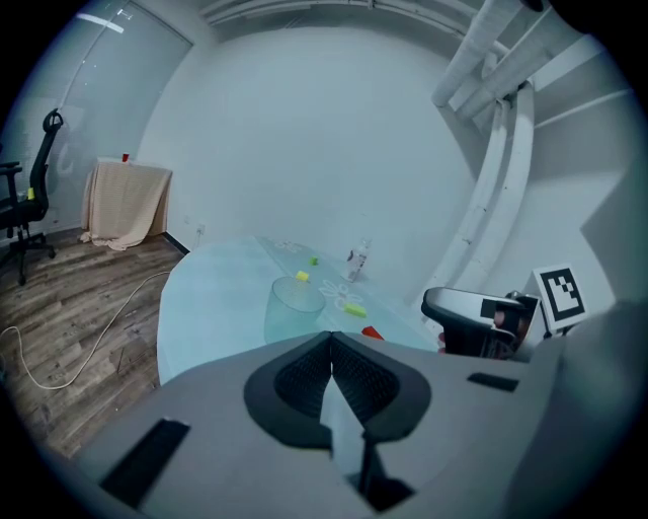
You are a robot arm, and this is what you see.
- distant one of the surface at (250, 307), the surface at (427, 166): the surface at (427, 166)
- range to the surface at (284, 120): 81.2 centimetres
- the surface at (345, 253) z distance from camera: 95.1 centimetres
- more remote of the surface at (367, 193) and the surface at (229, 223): the surface at (229, 223)
